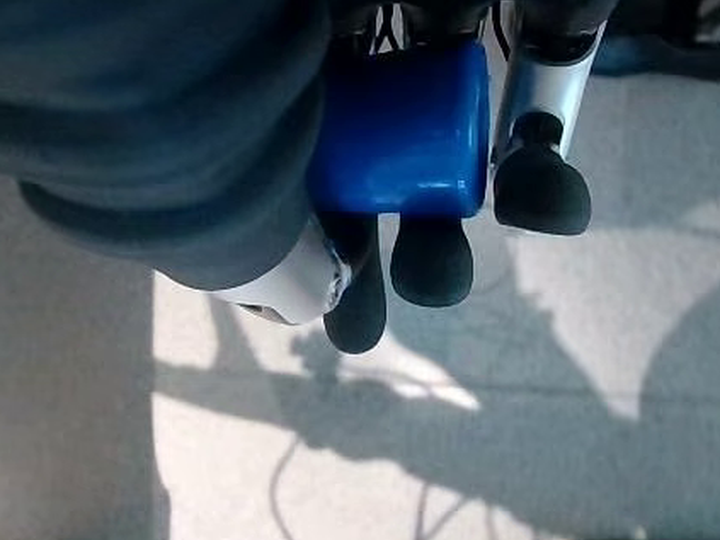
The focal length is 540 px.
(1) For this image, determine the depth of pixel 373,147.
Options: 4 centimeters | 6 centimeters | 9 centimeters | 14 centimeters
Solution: 9 centimeters
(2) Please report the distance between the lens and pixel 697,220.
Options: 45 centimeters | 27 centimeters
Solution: 45 centimeters
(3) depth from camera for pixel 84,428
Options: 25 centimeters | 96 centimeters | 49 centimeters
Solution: 49 centimeters
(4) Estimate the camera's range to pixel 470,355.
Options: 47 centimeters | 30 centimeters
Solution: 47 centimeters
